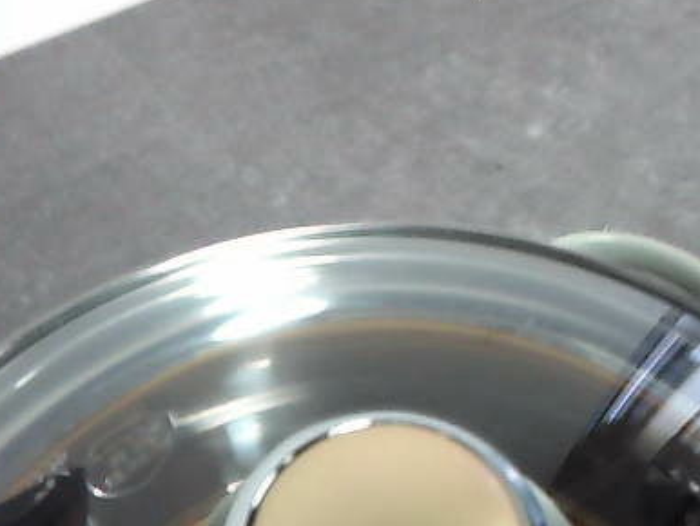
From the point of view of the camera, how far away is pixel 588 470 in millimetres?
207

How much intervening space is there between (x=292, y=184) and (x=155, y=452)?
10.72 inches

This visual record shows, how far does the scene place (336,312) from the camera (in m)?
0.22

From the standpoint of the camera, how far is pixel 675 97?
19.52 inches

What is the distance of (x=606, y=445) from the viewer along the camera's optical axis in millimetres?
207

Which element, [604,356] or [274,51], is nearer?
[604,356]

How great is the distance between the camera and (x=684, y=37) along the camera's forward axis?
537 mm

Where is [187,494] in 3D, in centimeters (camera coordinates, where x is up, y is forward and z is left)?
(-5.8, 20.3, 4.0)

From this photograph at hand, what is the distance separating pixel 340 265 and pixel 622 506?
97mm

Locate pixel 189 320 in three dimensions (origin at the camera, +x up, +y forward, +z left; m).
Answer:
(-0.015, 0.215, 0.042)

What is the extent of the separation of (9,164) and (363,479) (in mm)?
421

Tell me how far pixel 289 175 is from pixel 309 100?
6.8 cm

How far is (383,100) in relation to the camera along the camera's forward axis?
50.6cm

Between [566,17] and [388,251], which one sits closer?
[388,251]

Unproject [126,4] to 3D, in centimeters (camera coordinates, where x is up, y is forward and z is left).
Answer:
(18.1, 60.1, 15.7)

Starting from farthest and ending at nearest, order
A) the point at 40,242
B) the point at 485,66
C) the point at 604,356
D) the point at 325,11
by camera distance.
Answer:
the point at 325,11 → the point at 485,66 → the point at 40,242 → the point at 604,356

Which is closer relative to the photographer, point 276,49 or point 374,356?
point 374,356

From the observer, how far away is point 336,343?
217 millimetres

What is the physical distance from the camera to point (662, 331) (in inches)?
8.28

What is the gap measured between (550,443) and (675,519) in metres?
0.09

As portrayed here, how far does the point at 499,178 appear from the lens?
0.45 metres

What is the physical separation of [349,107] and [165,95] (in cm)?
11.5

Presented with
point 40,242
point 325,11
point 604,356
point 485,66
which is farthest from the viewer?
point 325,11
